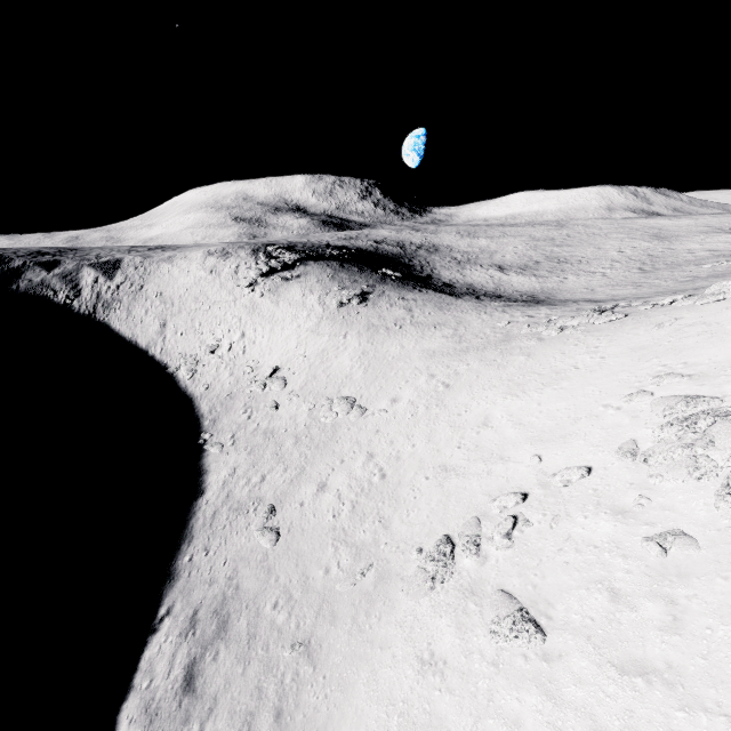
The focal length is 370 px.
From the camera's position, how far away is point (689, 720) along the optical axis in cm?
602

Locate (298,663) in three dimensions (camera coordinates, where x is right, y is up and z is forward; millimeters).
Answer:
(-2124, -9457, 11617)

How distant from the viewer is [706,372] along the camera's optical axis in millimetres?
12836

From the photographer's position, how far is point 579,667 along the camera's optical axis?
7.62 meters

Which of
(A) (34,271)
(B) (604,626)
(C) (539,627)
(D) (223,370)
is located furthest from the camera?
(A) (34,271)

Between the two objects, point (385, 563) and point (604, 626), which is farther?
point (385, 563)

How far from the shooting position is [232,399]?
113 feet

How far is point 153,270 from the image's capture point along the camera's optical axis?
48531mm

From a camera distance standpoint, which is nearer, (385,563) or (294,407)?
(385,563)

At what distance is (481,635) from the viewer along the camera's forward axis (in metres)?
9.57

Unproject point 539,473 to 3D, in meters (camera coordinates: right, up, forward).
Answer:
(6.53, -4.04, 13.70)

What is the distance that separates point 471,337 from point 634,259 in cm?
4137

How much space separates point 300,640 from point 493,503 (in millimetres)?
8218

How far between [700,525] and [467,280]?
4990 centimetres

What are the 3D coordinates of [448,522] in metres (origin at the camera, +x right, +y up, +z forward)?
(3.19, -6.05, 14.08)

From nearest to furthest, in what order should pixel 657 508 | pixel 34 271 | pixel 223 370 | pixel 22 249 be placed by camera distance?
pixel 657 508
pixel 223 370
pixel 34 271
pixel 22 249

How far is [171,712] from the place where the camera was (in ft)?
37.8

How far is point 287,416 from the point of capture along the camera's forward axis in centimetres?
2988

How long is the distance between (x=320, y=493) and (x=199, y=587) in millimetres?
6941

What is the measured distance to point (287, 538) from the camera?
17.9 m

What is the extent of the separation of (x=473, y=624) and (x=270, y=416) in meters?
23.6

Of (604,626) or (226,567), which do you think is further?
(226,567)

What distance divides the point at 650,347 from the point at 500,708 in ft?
51.0
